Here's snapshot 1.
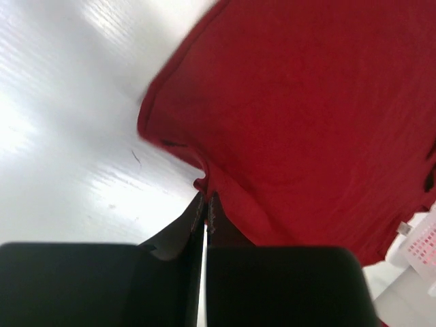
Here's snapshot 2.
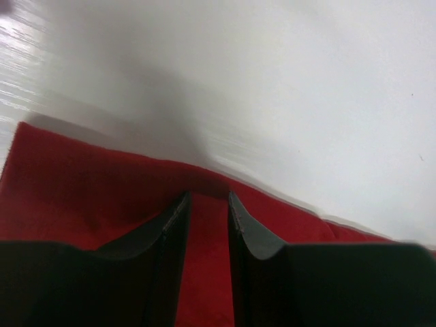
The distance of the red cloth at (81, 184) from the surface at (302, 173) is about 13.7 cm.
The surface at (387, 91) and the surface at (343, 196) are 8.5 cm apart.
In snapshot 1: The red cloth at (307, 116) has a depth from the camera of 28.7 cm.
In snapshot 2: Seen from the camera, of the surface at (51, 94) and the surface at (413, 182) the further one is the surface at (413, 182).
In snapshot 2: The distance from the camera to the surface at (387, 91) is 18.8 cm.
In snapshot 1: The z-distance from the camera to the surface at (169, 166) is 24.3 cm.
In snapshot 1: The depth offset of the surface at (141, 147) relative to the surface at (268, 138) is -5.8 cm.
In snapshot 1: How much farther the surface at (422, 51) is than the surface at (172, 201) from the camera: 5.6 cm.
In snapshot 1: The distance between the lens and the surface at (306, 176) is 33.7 cm.
